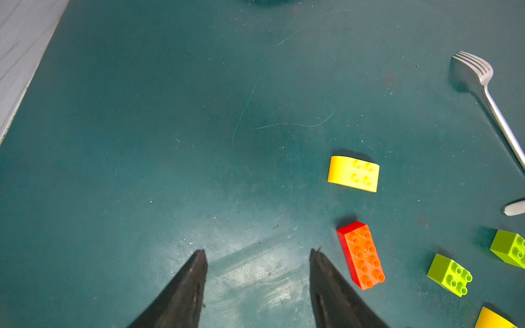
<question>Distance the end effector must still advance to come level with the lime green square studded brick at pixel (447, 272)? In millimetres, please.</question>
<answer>Still 81 millimeters.</answer>
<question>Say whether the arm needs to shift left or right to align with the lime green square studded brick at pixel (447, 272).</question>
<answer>Right, that's it.</answer>
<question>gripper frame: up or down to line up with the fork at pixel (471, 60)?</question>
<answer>It's up.</answer>
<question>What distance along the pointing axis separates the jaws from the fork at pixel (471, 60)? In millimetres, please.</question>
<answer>Still 237 millimeters.</answer>
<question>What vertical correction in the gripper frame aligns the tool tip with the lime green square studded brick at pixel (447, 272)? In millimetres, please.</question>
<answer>Shift 133 millimeters down.</answer>
